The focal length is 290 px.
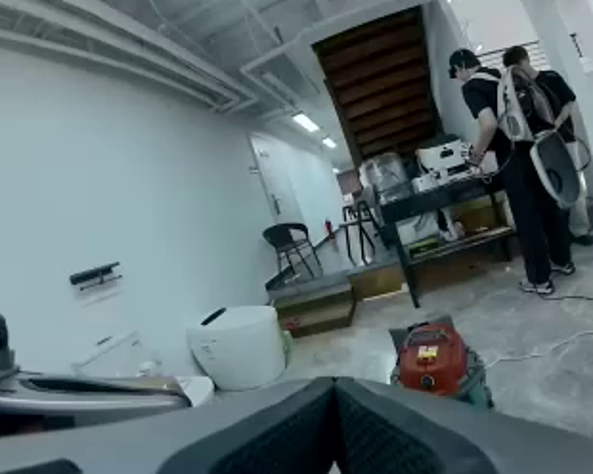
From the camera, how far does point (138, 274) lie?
1.84 metres

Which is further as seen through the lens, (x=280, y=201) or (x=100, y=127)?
(x=280, y=201)

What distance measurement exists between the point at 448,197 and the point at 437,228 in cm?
120.5

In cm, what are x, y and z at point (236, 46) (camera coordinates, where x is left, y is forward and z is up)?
(65.8, 266.4, 193.6)

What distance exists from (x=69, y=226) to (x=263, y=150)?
130.71 inches

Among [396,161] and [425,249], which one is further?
[396,161]

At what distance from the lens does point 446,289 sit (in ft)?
7.25

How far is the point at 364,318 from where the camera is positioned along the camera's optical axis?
2332 mm

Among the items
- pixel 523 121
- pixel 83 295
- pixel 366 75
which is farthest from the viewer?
pixel 366 75

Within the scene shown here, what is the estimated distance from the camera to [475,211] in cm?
235.4

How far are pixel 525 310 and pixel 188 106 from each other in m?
3.49

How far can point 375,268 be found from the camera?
2611mm

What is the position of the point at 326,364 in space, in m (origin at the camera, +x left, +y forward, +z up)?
(-0.185, 1.837, -0.851)

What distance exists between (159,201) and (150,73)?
109.6cm

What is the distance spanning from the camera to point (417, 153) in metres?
3.23

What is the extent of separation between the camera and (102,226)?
5.527ft

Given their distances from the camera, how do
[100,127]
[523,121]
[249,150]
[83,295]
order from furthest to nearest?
1. [249,150]
2. [100,127]
3. [83,295]
4. [523,121]

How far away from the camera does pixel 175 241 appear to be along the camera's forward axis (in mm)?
2251

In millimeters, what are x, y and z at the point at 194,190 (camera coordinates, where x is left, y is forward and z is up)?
(963, 2670, 435)

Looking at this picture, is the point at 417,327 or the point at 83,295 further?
the point at 83,295

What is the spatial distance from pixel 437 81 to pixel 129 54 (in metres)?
3.37

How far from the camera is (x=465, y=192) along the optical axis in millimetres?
1826

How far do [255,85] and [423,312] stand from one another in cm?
316.5
